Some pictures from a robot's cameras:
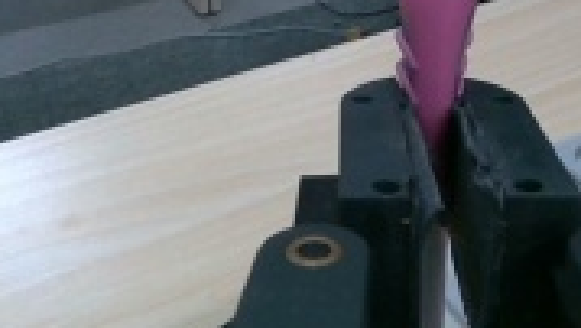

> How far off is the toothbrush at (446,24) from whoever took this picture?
3.7 in
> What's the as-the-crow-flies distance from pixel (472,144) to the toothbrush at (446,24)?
0.7 in
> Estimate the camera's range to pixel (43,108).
59.6 in
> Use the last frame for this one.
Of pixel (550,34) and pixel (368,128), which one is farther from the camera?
pixel (550,34)
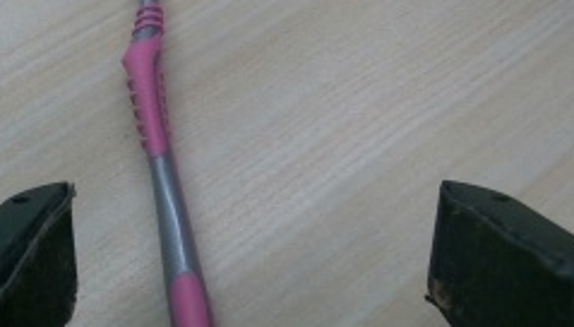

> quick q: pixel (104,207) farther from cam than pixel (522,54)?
no
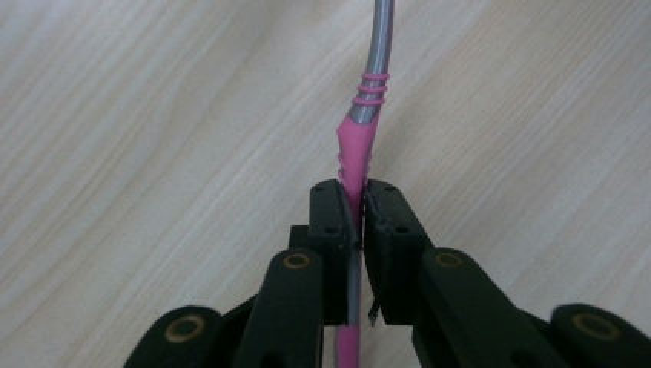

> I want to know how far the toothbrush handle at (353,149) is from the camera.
3.8 in
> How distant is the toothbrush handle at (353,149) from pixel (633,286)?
5.1 in
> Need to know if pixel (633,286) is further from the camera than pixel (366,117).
yes
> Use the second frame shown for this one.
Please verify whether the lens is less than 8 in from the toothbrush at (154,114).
yes
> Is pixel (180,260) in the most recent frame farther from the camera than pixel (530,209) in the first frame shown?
yes
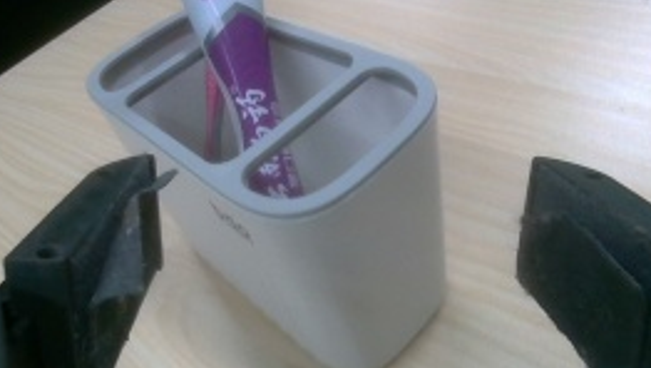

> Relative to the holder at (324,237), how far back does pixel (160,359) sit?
3.9 in
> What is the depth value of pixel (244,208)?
6.2 in
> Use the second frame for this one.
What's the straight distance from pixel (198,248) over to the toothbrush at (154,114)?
1.5 in
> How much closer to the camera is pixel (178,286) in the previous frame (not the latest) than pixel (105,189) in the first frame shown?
10.5 in
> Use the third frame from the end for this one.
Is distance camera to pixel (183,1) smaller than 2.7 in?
no
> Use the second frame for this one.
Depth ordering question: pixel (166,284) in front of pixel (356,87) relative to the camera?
yes
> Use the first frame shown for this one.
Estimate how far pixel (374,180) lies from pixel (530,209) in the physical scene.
0.7 in
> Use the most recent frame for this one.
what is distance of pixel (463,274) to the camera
10.2 in
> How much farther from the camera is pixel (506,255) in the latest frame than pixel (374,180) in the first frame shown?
7.2 in
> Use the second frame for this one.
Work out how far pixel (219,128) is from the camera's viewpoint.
5.7 in
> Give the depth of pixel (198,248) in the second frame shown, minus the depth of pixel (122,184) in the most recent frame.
1.8 in
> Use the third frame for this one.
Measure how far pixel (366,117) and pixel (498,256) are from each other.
3.5 in
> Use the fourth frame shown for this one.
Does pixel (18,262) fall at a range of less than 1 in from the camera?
no
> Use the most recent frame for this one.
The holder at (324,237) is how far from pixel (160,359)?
5.7 in
